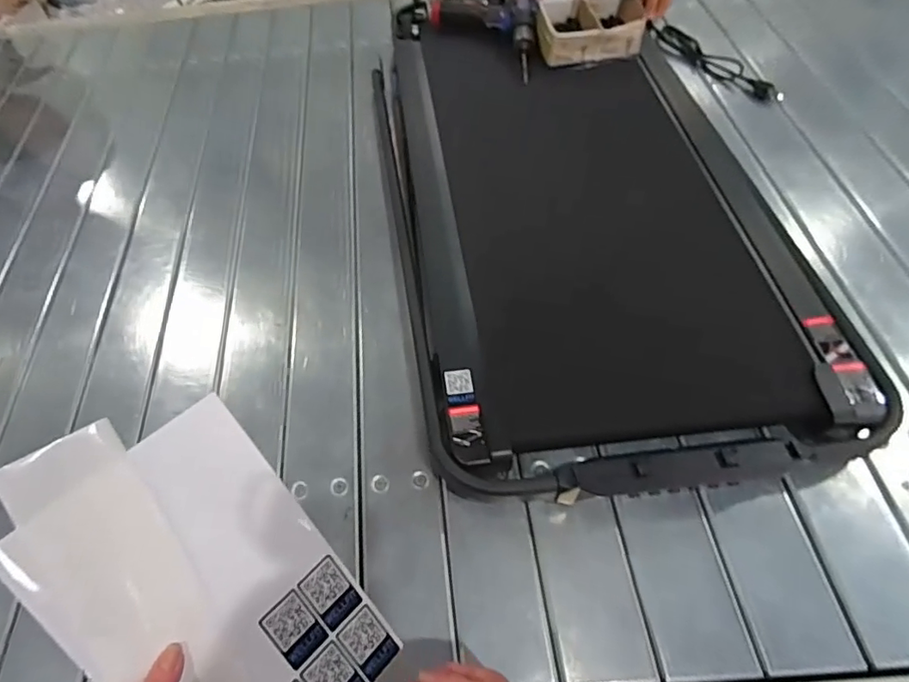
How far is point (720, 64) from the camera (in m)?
1.08
